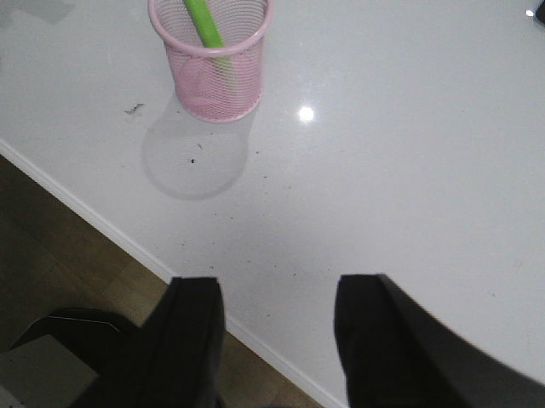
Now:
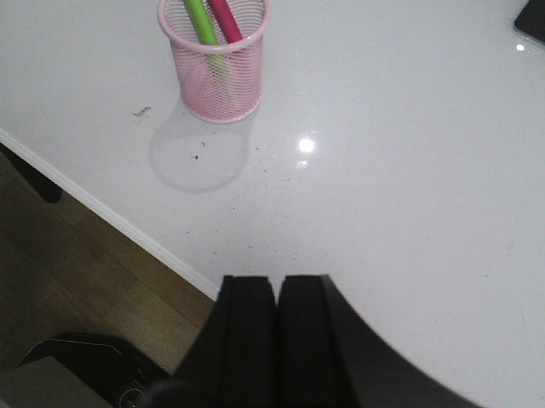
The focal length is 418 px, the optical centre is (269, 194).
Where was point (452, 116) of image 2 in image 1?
[465, 117]
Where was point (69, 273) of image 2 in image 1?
[65, 248]
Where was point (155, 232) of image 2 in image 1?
[148, 243]
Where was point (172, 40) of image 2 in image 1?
[166, 41]
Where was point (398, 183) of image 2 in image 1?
[404, 191]
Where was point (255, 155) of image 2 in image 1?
[254, 159]
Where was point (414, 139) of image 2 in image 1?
[423, 143]
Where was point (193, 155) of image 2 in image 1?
[189, 159]
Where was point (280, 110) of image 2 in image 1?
[282, 108]
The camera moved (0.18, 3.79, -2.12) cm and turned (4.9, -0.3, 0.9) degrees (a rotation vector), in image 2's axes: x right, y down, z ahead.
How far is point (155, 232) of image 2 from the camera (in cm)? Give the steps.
In image 1: (148, 243)
Lens distortion: small
With the camera's turn undone = (148, 243) rotated by (-4.9, 0.3, -0.9) degrees = (150, 282)
Disparity in y = 282 − 232 = 50 px
Pixels from centre = 282 − 194 = 88 px
Depth = (focal length × move down − pixels from centre × move ahead) / disparity = (418 × 3.79 − 88 × (-2.12)) / 50 = (1584.22 − (-186.56)) / 50 = 1770.78 / 50 = 35.4 cm
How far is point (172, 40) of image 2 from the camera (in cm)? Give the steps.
In image 1: (166, 41)
Lens distortion: small
With the camera's turn undone = (166, 41) rotated by (-4.9, 0.3, -0.9) degrees = (169, 82)
Disparity in y = 82 − 40 = 42 px
Pixels from centre = 82 − 194 = -112 px
Depth = (focal length × move down − pixels from centre × move ahead) / disparity = (418 × 3.79 − (-112) × (-2.12)) / 42 = (1584.22 − 237.44) / 42 = 1346.78 / 42 = 32.1 cm
